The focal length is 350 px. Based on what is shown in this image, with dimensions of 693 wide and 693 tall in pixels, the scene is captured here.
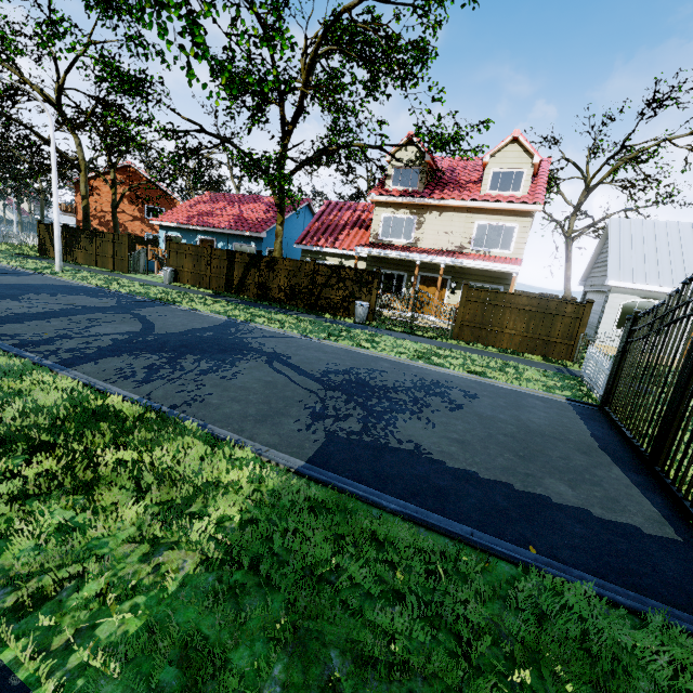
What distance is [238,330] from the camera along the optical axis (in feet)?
38.9

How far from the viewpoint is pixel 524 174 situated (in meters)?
16.3

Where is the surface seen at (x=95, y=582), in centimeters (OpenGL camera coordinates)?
(-190, -179, -263)

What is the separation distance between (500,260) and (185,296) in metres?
15.1

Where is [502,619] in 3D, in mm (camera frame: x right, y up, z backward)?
(1291, -2256, -2859)

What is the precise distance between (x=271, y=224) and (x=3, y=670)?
79.2ft

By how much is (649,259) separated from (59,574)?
21.5 meters

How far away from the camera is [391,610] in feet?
8.86

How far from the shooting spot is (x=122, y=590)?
2.54 metres

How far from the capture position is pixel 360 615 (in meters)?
2.56

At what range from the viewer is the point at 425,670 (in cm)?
233

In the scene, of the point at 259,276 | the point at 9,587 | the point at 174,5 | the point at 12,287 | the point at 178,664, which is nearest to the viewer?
the point at 178,664

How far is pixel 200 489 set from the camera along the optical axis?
12.6 ft

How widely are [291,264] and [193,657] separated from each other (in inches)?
656

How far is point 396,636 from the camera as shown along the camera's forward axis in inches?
98.6

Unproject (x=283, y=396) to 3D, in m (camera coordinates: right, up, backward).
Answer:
(-1.25, -0.99, -6.82)

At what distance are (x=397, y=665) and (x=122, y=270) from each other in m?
26.5

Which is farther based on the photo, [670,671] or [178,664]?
[670,671]

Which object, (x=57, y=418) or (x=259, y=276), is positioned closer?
(x=57, y=418)

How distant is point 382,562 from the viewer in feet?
10.7

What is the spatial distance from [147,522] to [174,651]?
131 cm

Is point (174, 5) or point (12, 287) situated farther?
point (12, 287)

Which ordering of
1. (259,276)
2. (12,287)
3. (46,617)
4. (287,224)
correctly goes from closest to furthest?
(46,617) → (12,287) → (259,276) → (287,224)
